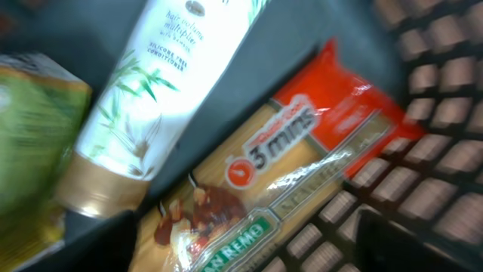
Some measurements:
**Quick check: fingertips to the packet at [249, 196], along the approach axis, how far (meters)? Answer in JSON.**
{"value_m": 0.053}

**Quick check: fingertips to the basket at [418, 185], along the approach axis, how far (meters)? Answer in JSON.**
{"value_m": 0.050}

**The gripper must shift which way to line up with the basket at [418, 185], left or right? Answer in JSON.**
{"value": "right"}

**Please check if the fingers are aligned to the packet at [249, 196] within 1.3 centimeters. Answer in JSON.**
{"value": false}

